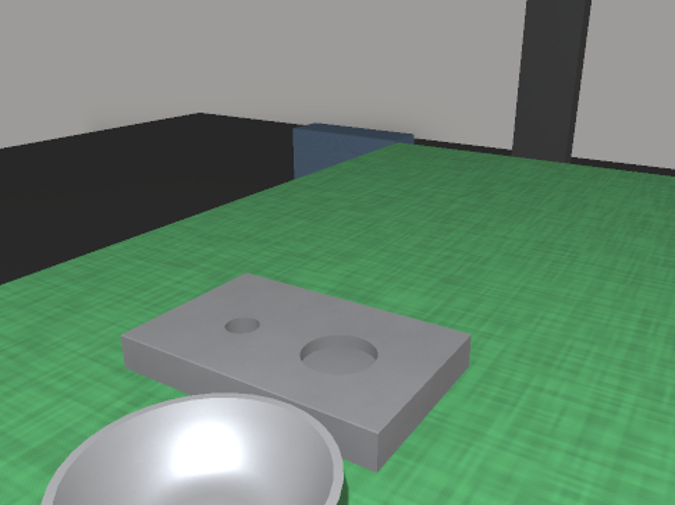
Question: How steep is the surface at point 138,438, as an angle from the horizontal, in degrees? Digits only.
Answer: 62

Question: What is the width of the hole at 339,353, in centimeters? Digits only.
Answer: 3.3

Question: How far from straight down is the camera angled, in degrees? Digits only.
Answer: 69

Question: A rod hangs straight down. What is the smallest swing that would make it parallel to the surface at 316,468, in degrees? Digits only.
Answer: 30

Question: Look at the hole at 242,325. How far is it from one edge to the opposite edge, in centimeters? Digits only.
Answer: 1.6

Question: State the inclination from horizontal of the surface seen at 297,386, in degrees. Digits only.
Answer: 0

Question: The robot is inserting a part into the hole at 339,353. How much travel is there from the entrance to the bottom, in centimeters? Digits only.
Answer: 0.6

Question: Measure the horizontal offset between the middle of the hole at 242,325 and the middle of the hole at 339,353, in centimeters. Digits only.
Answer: 5.2

